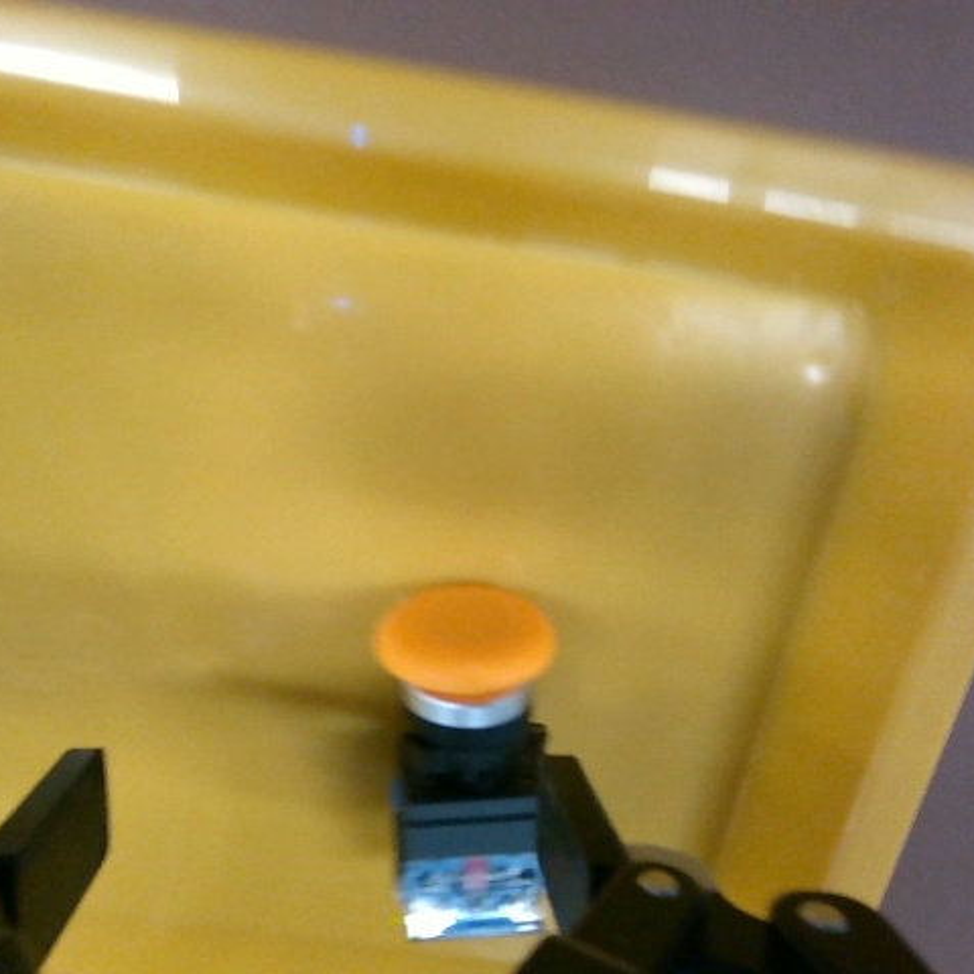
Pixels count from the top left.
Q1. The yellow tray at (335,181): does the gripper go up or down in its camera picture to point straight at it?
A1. Up

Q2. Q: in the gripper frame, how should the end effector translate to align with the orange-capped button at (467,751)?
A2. Right: 3.0 cm, up: 0.1 cm

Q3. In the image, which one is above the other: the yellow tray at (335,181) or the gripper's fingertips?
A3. The yellow tray at (335,181)

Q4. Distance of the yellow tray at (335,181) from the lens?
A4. 15.6 cm

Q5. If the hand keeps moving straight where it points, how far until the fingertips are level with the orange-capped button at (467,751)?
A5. 0.9 cm

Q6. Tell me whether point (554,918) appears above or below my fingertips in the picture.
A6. Below

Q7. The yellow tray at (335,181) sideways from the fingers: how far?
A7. Right: 0.2 cm

